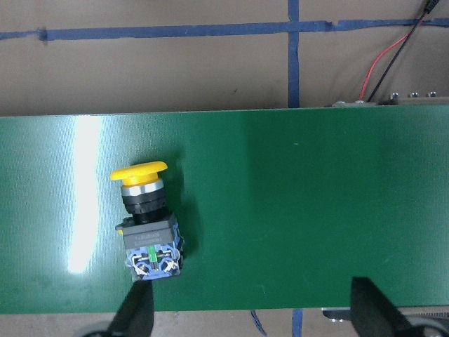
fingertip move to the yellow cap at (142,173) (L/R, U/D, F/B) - left: 6.8 cm; up: 4.7 cm; forward: 6.4 cm
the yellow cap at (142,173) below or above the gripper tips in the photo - above
